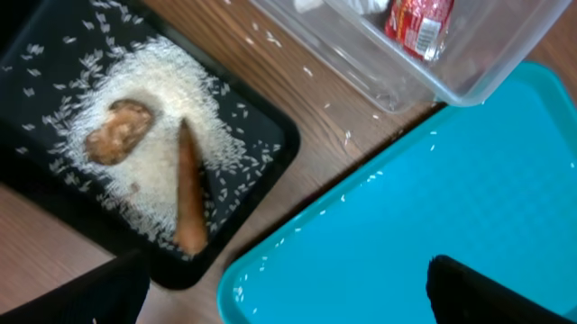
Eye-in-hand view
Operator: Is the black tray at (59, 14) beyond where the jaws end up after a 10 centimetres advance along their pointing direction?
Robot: yes
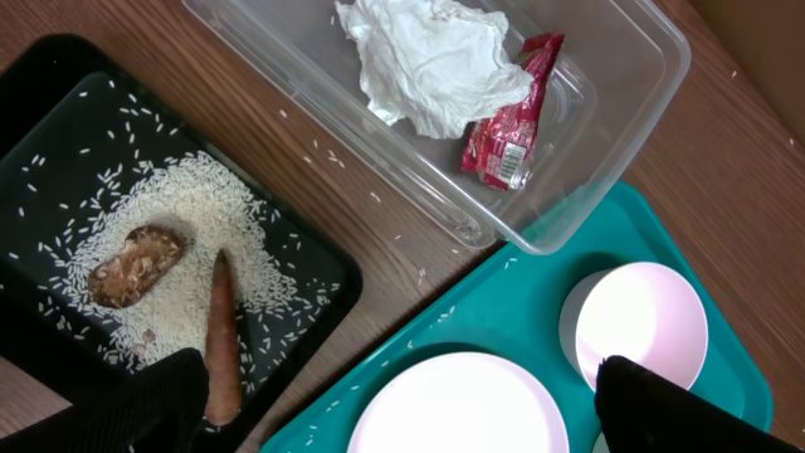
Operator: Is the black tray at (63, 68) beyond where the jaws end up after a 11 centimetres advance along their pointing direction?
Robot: yes
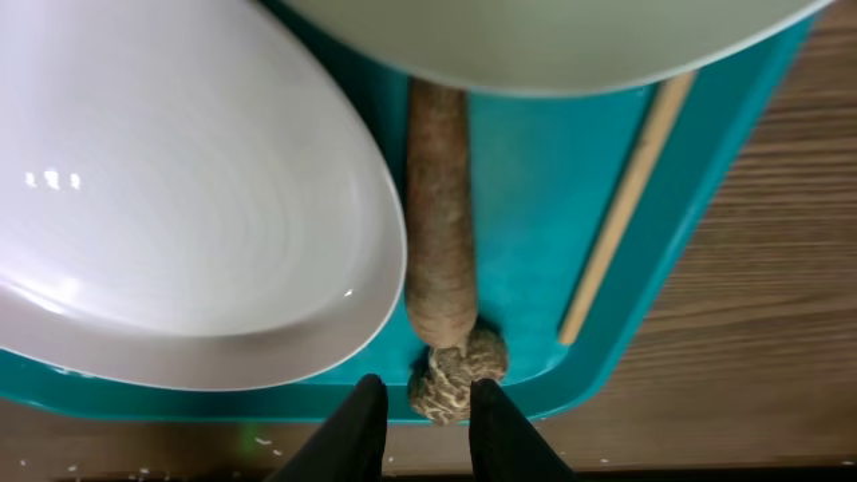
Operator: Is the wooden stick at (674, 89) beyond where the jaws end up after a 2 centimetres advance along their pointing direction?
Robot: yes
